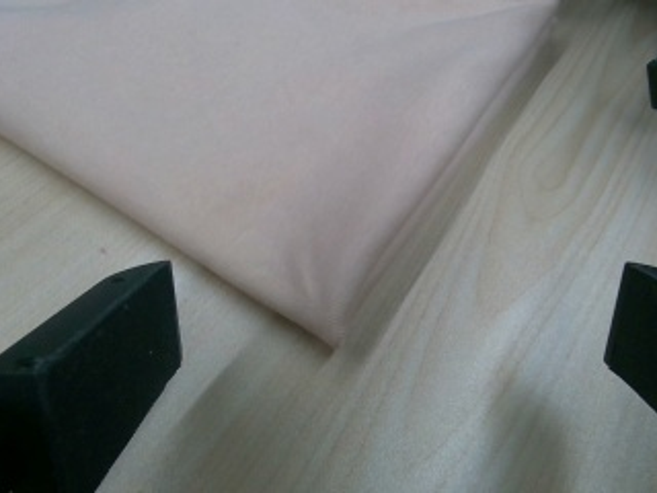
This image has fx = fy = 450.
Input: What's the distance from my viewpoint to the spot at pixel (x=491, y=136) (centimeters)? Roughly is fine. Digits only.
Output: 15
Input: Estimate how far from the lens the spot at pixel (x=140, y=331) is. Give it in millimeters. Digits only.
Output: 74
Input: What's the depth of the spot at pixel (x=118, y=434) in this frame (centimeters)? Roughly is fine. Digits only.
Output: 7
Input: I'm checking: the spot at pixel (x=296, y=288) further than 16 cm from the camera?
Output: nope
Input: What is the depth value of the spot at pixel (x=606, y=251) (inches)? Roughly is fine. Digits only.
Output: 5
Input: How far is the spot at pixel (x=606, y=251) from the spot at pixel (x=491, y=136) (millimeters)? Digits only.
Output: 53
